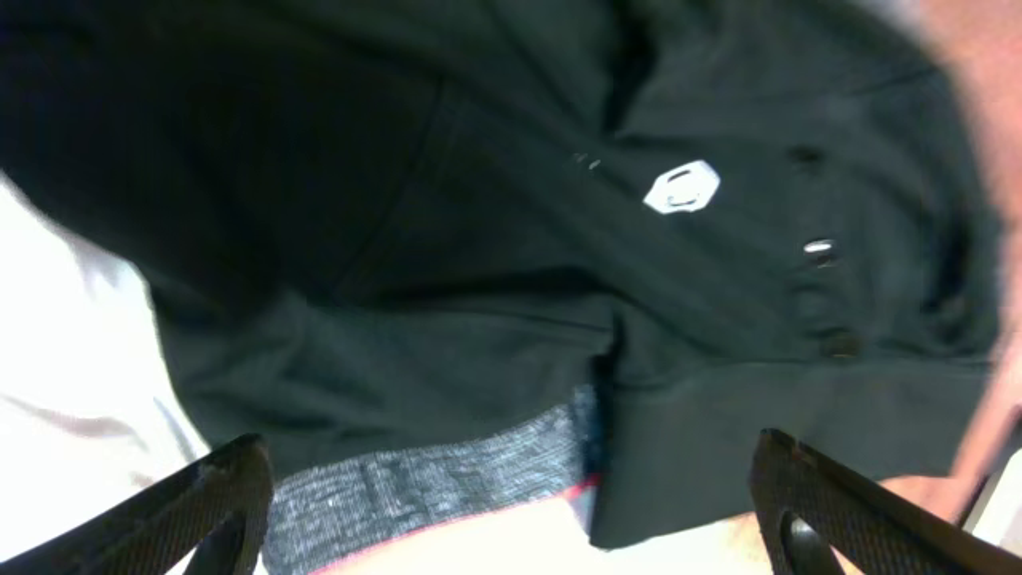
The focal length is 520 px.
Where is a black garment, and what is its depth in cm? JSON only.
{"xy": [363, 170], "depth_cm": 16.6}
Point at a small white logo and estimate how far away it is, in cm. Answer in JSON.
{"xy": [687, 186], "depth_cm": 19.0}
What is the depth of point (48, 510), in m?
0.15
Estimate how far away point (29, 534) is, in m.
0.15
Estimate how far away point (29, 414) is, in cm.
15.1
